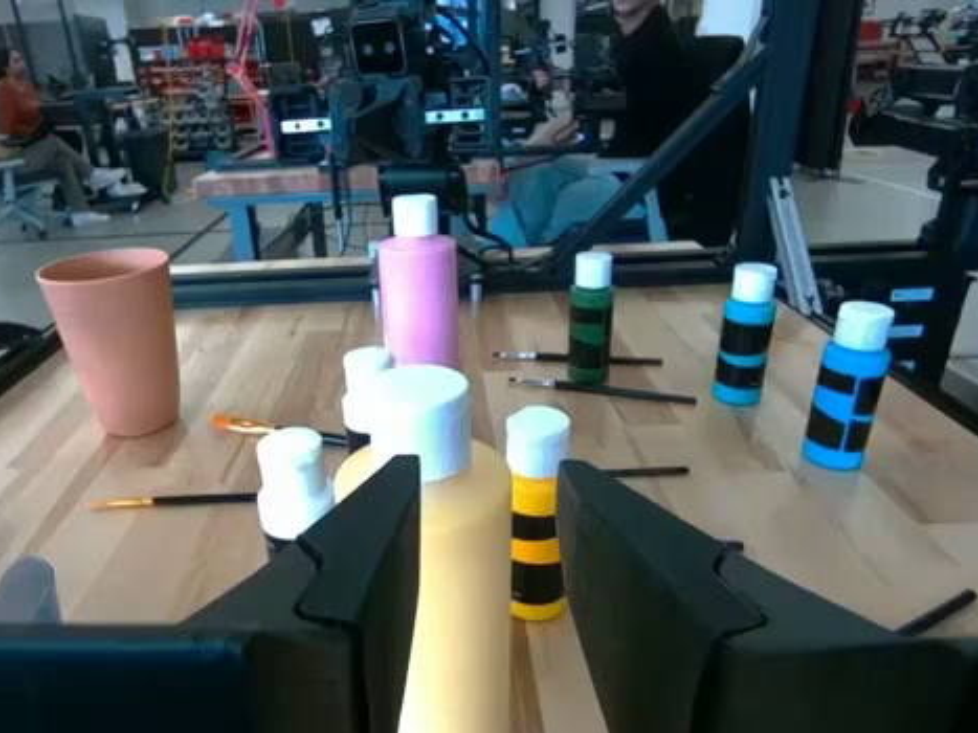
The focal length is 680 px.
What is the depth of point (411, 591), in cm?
9.3
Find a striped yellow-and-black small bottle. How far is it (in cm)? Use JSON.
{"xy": [539, 426], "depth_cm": 28.4}
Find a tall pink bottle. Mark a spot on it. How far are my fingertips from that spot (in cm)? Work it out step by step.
Where the fingertips would meet: at (492, 501), depth: about 11.0 cm
Tall pink bottle: at (417, 254), depth: about 40.7 cm
Ahead = object depth - fingertip depth = 40.7 - 11.0 = 29.7 cm
Right of the fingertips: about -1.7 cm
Down from the fingertips: about -9.6 cm
Straight-line distance = sqrt(ahead^2 + right^2 + down^2) = sqrt(29.7^2 + (-1.7)^2 + (-9.6)^2) = 31.3 cm
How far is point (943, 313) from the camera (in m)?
0.74
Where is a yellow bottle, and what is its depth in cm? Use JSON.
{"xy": [455, 704], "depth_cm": 18.9}
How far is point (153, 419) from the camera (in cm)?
49.9
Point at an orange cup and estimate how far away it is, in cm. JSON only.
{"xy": [105, 285], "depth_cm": 43.3}
